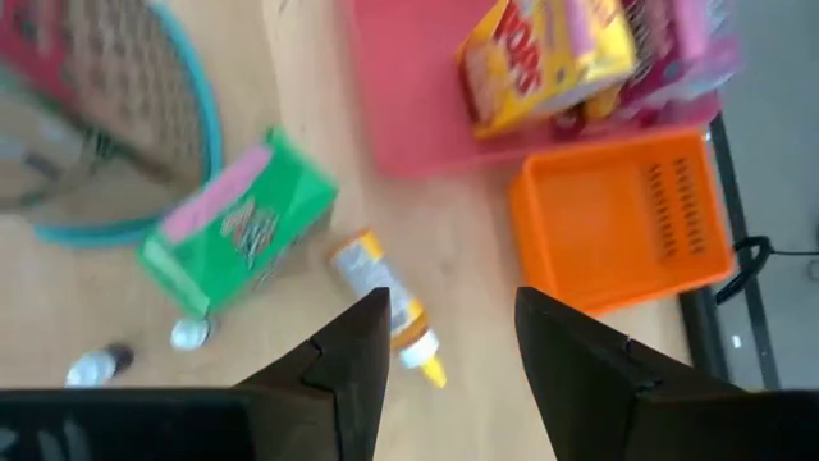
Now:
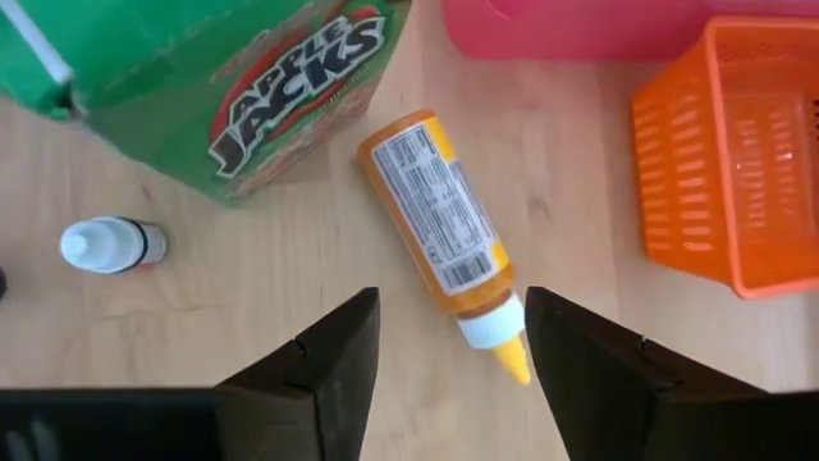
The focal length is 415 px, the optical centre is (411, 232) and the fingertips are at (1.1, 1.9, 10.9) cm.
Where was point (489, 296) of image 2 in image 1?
[411, 335]
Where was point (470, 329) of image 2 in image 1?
[403, 356]
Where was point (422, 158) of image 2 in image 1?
[360, 261]
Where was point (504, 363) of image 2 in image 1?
[429, 374]
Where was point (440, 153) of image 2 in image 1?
[371, 256]
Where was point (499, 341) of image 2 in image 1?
[423, 362]
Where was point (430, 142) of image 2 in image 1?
[364, 252]
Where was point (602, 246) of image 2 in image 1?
[496, 290]
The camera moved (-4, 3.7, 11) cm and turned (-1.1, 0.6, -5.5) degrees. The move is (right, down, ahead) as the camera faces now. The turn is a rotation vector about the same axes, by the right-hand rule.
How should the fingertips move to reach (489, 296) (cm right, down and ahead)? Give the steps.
In image 1: (411, 335)
Lens distortion: small
With the camera's turn undone = (411, 335) rotated by (1.1, -0.6, 5.5) degrees = (397, 326)
Shift in x = 397 - 489 = -92 px
Pixels from centre = 397 - 411 = -14 px
Depth = (focal length * move right - pixels from centre * move ahead) / shift = (415 * (-4) - (-14) * 11) / (-92) = (-1660 - (-154)) / (-92) = -1506 / (-92) = 16.4 cm
Right of the camera = (x - centre x) * depth / focal length = (489 - 411) * 16.4 / 415 = 3.1 cm
Down from the camera = (y - centre y) * depth / focal length = (296 - 232) * 16.4 / 415 = 2.5 cm
From the fingertips = (right, down, depth) - fingertips = (3.1, 2.5, 16.4) - (1.1, 1.9, 10.9) = (2.0, 0.6, 5.5) cm
Between the fingers? no
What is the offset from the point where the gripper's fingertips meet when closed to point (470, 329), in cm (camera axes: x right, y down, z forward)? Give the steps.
In image 1: (403, 356)
Lens distortion: small
With the camera's turn undone = (403, 356) rotated by (1.1, -0.6, 5.5) degrees = (387, 346)
Shift in x = 387 - 470 = -83 px
Pixels from centre = 387 - 411 = -24 px
Depth = (focal length * move right - pixels from centre * move ahead) / shift = (415 * (-4) - (-24) * 11) / (-83) = (-1660 - (-264)) / (-83) = -1396 / (-83) = 16.8 cm
Right of the camera = (x - centre x) * depth / focal length = (470 - 411) * 16.8 / 415 = 2.4 cm
Down from the camera = (y - centre y) * depth / focal length = (329 - 232) * 16.8 / 415 = 3.9 cm
From the fingertips = (right, down, depth) - fingertips = (2.4, 3.9, 16.8) - (1.1, 1.9, 10.9) = (1.3, 2.0, 5.9) cm
Between the fingers? no
